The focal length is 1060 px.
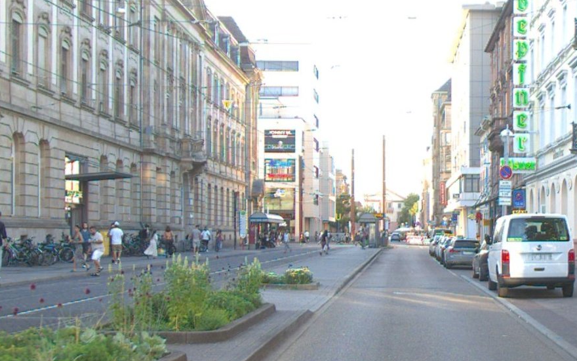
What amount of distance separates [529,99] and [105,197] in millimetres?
24862

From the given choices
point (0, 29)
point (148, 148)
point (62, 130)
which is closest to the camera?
point (0, 29)

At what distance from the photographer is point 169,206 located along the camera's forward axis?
74.1m

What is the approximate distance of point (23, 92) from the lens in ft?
161

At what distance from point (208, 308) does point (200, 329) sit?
4.84 ft

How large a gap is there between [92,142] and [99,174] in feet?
13.7

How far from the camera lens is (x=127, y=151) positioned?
66682 millimetres

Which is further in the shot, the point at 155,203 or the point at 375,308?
the point at 155,203

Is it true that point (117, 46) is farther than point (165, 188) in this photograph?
No

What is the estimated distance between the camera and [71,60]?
185 ft

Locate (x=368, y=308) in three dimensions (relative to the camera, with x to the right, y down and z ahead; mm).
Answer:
(1587, 2424, 21063)

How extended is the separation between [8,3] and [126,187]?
20579 mm

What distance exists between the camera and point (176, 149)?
7678cm

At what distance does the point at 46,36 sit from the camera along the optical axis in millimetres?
52894

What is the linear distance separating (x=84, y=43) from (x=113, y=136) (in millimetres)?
6255

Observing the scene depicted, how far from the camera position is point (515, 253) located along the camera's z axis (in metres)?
24.9

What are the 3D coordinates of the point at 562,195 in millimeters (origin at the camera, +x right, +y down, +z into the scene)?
(12472, 633, 47344)

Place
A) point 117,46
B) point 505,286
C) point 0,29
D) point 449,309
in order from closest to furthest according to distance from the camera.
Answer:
1. point 449,309
2. point 505,286
3. point 0,29
4. point 117,46

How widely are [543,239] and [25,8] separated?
31.5 m

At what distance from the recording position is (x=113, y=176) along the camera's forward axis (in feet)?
191

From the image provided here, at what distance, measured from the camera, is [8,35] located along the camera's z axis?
47.6 metres

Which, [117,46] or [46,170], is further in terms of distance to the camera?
[117,46]

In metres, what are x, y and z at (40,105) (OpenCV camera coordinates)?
(-11.36, -3.29, 51.17)
